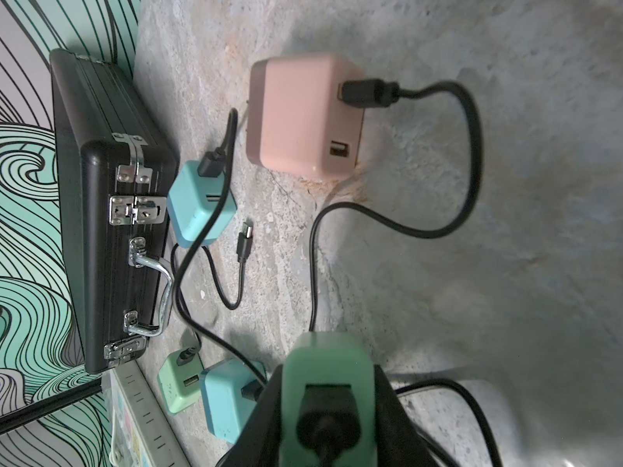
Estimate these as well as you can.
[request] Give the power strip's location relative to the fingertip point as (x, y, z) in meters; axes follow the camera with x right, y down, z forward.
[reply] (-0.228, 0.177, 0.234)
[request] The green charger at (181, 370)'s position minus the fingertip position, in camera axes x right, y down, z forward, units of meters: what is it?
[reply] (-0.128, 0.066, 0.139)
